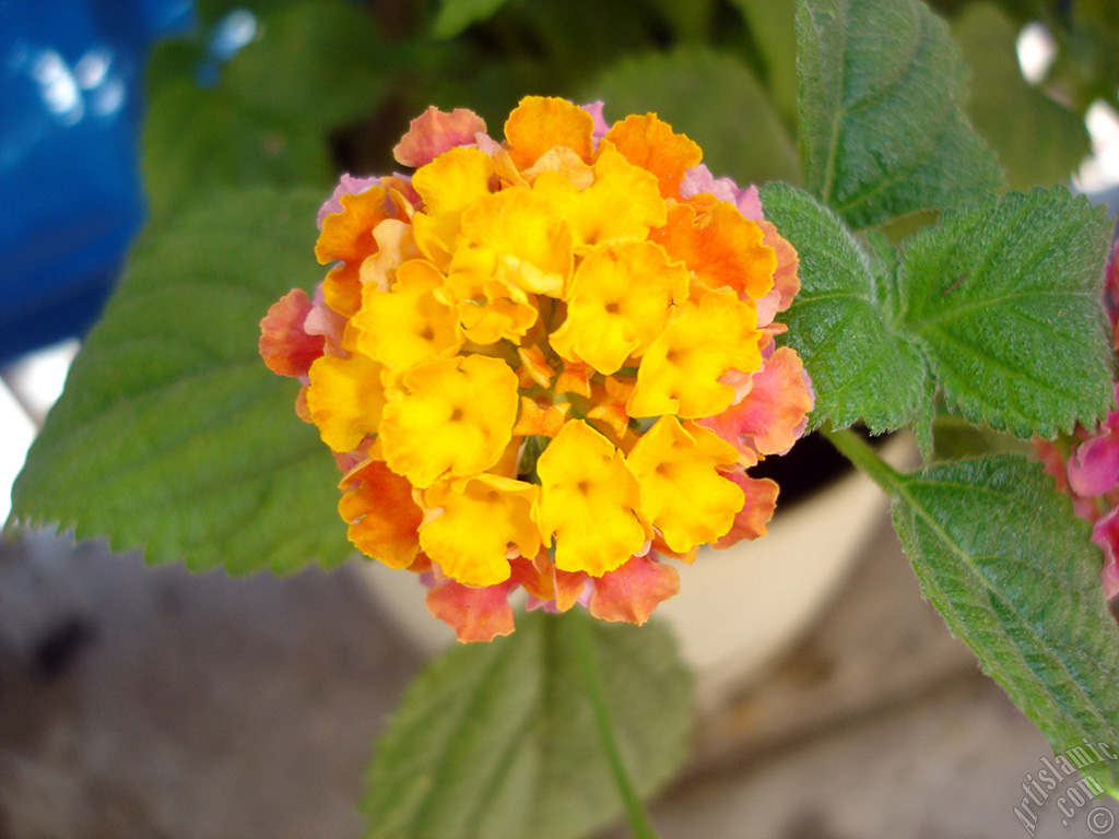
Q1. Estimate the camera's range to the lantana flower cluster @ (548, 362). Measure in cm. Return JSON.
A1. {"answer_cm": 10.3}

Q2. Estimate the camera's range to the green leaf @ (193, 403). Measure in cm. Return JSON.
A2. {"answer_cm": 13.9}

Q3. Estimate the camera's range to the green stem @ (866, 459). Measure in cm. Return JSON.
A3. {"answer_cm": 12.0}

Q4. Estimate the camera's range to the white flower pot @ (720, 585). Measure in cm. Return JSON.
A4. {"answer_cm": 17.5}

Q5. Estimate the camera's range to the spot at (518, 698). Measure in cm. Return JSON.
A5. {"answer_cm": 17.0}

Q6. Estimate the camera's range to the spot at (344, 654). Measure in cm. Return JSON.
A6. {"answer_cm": 22.4}

